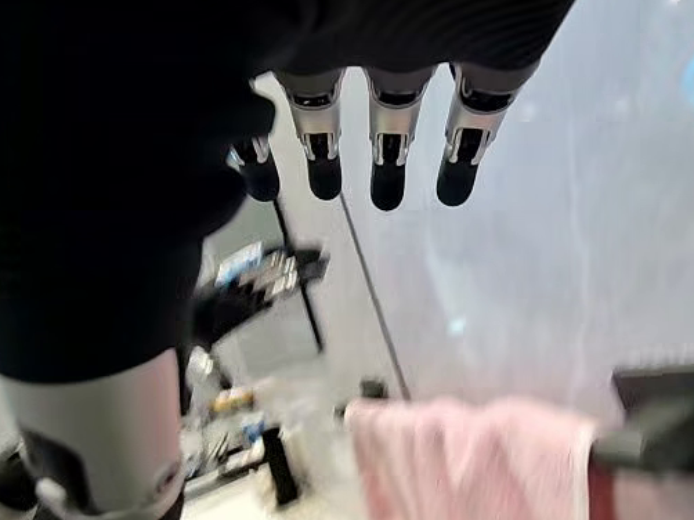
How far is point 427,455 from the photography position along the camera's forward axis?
36.1cm

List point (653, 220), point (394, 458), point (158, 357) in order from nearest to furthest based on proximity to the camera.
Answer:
1. point (158, 357)
2. point (653, 220)
3. point (394, 458)

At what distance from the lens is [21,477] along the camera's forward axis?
357 mm

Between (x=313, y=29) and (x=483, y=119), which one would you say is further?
(x=483, y=119)

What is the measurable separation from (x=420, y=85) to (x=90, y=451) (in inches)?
5.08

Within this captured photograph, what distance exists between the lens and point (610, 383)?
298 mm

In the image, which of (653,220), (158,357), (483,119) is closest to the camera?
(158,357)

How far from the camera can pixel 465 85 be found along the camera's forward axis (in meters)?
0.132

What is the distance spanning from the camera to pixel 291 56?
7.5cm

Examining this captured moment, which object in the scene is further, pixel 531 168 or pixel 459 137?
pixel 531 168

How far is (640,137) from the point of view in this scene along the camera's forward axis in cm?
26.9

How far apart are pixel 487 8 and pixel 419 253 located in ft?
1.389

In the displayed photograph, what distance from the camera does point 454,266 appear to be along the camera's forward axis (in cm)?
44.5

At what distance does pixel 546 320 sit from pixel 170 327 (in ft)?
1.097

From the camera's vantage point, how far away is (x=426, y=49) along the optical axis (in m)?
0.094

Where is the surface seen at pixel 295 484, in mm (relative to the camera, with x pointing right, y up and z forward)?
(-108, -469, 878)

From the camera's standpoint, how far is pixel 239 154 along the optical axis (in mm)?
145

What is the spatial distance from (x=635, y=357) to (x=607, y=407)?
1.77 inches

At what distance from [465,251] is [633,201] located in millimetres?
168

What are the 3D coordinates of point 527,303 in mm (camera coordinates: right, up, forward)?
(151, -37, 362)

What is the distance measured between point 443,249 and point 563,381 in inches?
7.00

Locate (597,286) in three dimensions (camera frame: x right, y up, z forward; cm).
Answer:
(17.5, -1.9, 30.2)
